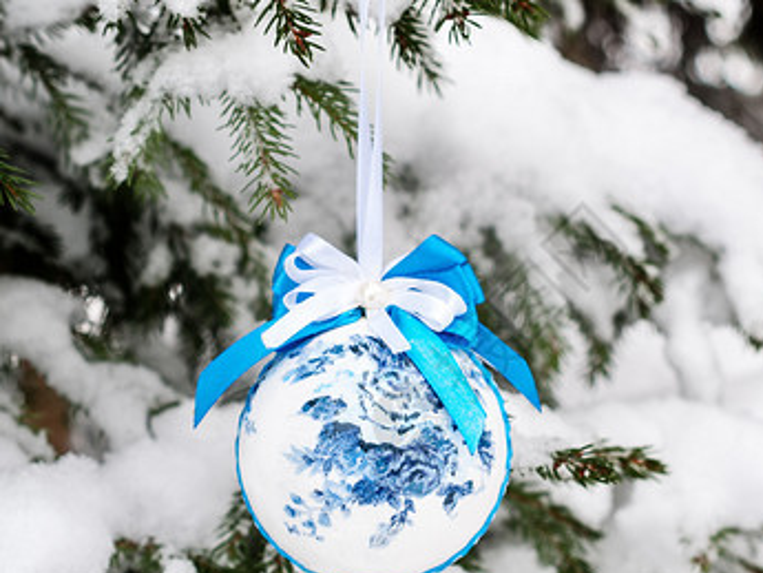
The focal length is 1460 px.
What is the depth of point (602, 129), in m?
0.628
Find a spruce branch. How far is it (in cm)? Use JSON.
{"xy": [600, 465], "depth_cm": 46.2}
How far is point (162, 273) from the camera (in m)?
0.585
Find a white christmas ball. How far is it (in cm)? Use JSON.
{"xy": [368, 461], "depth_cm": 42.2}
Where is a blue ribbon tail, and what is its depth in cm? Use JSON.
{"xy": [443, 377], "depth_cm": 42.5}
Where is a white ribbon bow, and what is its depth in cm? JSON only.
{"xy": [354, 293], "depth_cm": 43.5}
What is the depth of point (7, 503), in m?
0.482
